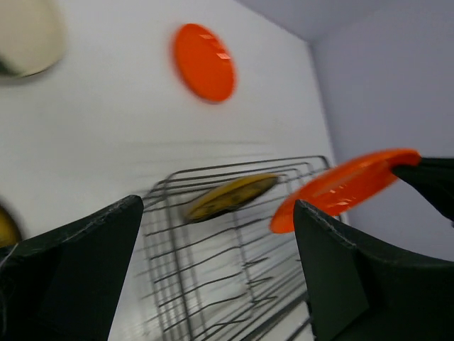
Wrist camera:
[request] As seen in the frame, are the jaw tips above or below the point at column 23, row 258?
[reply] In the frame, the jaw tips are above the point at column 23, row 258.
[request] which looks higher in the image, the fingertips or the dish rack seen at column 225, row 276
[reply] In the image, the fingertips appear higher than the dish rack seen at column 225, row 276.
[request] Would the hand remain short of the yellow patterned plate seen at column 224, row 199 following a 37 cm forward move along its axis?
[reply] Nope
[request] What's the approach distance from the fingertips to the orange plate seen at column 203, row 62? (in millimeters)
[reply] That'd be 411 mm.
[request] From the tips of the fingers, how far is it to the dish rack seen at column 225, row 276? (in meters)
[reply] 0.346 m away.
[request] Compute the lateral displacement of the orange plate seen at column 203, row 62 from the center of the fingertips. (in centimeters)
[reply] From here, 4.1 cm to the left.
